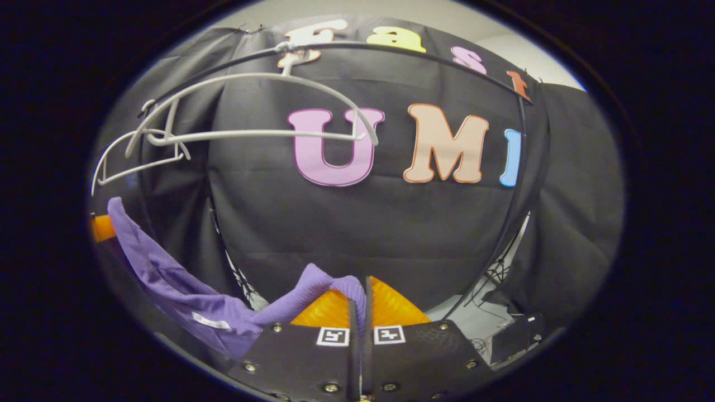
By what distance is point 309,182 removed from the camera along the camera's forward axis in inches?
22.46

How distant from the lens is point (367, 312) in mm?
86

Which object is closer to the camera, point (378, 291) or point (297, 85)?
point (378, 291)

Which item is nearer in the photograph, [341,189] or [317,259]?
[341,189]

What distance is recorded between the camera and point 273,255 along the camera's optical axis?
63.0 cm

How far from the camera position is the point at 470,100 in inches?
17.87

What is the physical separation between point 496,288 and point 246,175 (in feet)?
5.846

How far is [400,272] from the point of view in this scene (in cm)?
70.5

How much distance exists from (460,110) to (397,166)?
0.340 metres

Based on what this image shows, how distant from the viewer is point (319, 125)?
0.500 metres

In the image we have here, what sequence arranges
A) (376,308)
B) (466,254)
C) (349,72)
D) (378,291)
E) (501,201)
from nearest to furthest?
(376,308) < (378,291) < (349,72) < (501,201) < (466,254)

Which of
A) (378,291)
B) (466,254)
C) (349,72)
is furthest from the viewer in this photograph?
(466,254)

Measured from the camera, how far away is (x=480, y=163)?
0.544 metres

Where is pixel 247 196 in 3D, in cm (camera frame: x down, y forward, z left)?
(-3.0, 51.5, 37.1)

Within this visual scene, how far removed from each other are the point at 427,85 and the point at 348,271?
0.855m

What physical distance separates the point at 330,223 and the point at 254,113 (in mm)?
517

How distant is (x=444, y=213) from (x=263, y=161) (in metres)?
0.666

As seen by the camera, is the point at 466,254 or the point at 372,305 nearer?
the point at 372,305

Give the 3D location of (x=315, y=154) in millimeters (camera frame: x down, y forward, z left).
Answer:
(-181, 534, 135)

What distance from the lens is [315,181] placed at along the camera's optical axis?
22.33 inches

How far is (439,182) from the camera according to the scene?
577 millimetres

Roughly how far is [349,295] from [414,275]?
724 millimetres

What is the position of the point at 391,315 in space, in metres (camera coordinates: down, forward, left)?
(0.072, 0.084, -0.019)
